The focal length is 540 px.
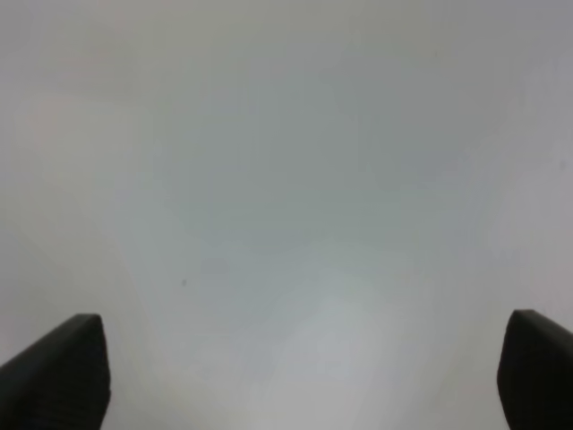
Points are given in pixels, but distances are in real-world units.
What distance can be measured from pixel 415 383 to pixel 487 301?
56 mm

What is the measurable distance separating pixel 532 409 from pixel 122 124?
0.189 m

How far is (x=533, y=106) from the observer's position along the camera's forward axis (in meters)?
0.242

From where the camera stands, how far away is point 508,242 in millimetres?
260

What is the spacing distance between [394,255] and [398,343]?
47 millimetres

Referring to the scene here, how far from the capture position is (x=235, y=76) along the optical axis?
229 mm

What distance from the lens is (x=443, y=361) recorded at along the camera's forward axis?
27.7cm

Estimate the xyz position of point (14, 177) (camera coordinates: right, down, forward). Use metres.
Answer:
(-0.116, -0.015, 0.235)

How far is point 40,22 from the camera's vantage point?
0.715 feet

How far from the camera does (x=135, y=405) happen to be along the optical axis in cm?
27.1

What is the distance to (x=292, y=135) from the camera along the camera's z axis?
0.780ft

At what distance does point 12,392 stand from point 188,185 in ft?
0.542

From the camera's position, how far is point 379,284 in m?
0.261

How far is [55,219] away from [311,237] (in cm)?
11.4

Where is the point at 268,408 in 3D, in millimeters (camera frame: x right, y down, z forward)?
(-9, 99, 277)

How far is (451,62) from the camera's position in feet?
0.769

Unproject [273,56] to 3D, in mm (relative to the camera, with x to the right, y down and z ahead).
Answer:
(-5, -65, 228)

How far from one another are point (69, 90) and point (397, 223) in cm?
15.4
